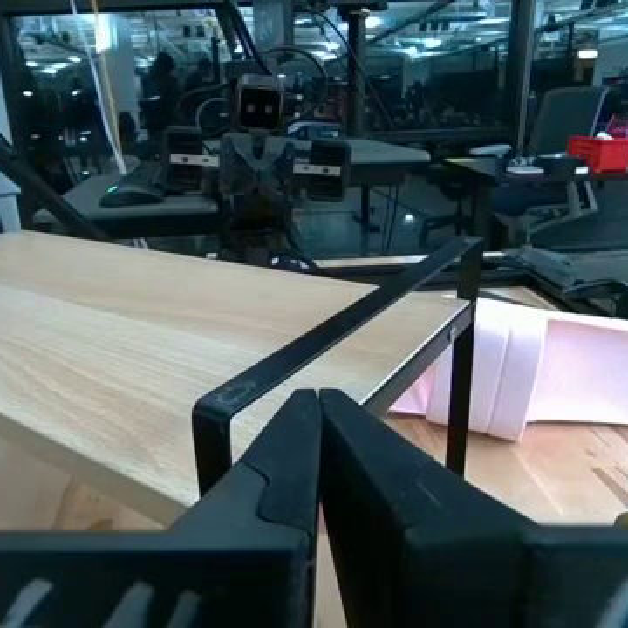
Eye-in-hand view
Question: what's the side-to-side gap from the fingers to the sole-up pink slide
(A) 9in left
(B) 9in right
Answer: (B) 9in right

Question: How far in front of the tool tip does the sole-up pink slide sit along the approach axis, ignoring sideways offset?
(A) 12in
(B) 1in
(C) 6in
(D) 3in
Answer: (A) 12in

